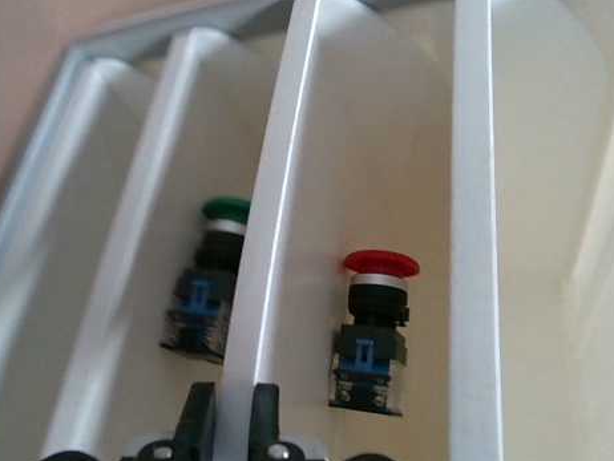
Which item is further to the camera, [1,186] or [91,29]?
[91,29]

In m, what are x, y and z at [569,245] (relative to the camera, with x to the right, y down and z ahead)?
(0.199, 0.011, 0.408)

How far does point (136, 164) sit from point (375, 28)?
12.4 centimetres

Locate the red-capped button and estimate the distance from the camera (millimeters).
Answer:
[378, 331], 260 millimeters

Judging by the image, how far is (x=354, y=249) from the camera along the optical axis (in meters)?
0.287

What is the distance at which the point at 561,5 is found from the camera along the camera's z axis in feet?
0.715

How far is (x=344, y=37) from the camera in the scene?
238mm

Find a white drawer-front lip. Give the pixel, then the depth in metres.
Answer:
[267,271], 0.177 metres

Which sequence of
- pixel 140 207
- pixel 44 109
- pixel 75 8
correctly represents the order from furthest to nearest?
1. pixel 75 8
2. pixel 44 109
3. pixel 140 207

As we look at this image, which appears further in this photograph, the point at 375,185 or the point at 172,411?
the point at 375,185

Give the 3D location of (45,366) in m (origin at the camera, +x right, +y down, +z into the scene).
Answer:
(-0.118, 0.061, 0.223)

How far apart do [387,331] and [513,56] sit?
0.456 feet

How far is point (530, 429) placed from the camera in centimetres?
41.2

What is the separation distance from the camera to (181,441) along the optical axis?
0.121 m

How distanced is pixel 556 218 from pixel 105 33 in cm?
31.6

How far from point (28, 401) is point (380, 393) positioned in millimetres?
160

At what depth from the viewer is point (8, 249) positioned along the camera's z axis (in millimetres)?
230

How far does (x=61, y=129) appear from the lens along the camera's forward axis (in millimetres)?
261

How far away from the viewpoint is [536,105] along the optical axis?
26.5cm

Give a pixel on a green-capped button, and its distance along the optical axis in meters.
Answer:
(214,278), 0.238 meters
